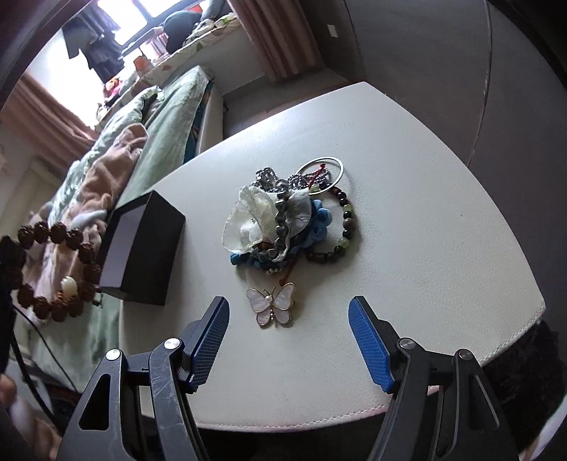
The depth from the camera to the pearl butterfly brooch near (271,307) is 158 mm.
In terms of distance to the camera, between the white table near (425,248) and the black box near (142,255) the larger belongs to the black box.
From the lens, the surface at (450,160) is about 149 mm away.
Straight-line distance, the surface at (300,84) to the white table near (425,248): 1526 mm.
